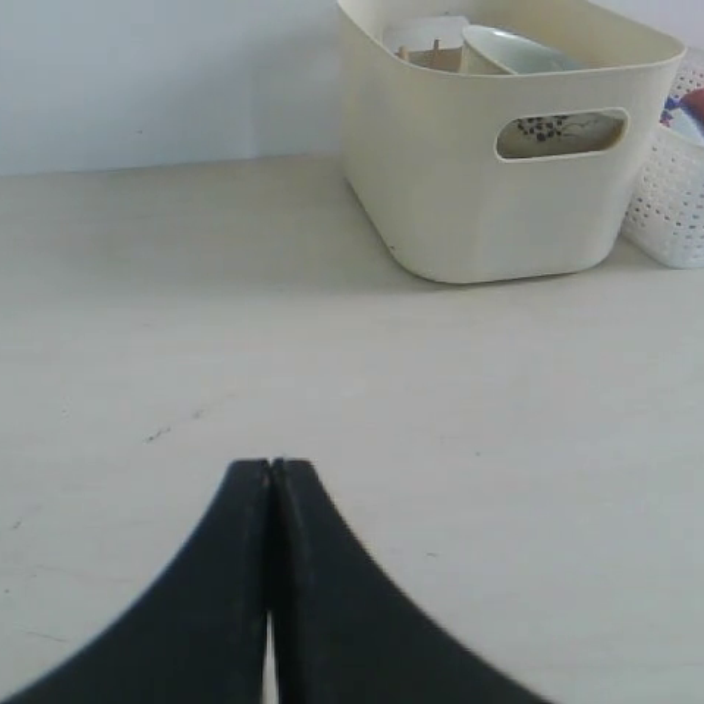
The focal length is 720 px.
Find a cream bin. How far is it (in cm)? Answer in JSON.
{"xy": [492, 191], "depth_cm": 44.0}
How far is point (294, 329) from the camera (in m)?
0.454
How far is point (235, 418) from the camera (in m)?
0.387
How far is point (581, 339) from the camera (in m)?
0.438
